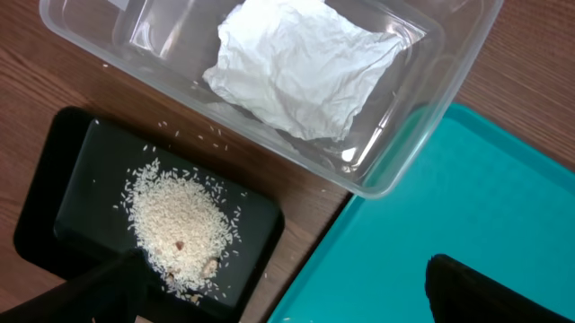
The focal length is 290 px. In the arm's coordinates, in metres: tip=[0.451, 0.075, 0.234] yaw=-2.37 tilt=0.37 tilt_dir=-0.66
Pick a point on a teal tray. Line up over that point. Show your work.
Teal tray: pixel (478, 206)
Where the gripper would land: (299, 173)
Offset right in the image ≈ 0.197 m
Offset up in the image ≈ -0.034 m
Image right, in the arm's axes = (cos(yaw), sin(yaw)) = (cos(-2.37), sin(-2.37)) = (-0.717, -0.697)
Image up, in the arm's axes = (-sin(yaw), cos(yaw)) = (0.697, -0.717)
Move = offset right × image right + offset up × image up = 0.197 × (-0.717, -0.697) + (-0.034) × (0.697, -0.717) = (-0.165, -0.113) m
New position = tip + move = (0.451, 0.075) + (-0.165, -0.113) = (0.286, -0.038) m
Distance to move = √((-0.165)² + (-0.113)²) = 0.200 m
Lined up already (within 0.02 m)? 0.200 ≥ 0.02, so no
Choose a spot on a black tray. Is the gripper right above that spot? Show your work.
Black tray: pixel (91, 152)
Where the gripper would land: (299, 173)
Offset right in the image ≈ -0.253 m
Offset up in the image ≈ 0.021 m
Image right, in the arm's axes = (cos(yaw), sin(yaw)) = (cos(-2.37), sin(-2.37)) = (-0.717, -0.697)
Image up, in the arm's axes = (-sin(yaw), cos(yaw)) = (0.697, -0.717)
Move = offset right × image right + offset up × image up = -0.253 × (-0.717, -0.697) + 0.021 × (0.697, -0.717) = (0.196, 0.161) m
New position = tip + move = (0.451, 0.075) + (0.196, 0.161) = (0.647, 0.236) m
Distance to move = √(0.196² + 0.161²) = 0.254 m
Lined up (within 0.02 m)? 0.254 ≥ 0.02, so no
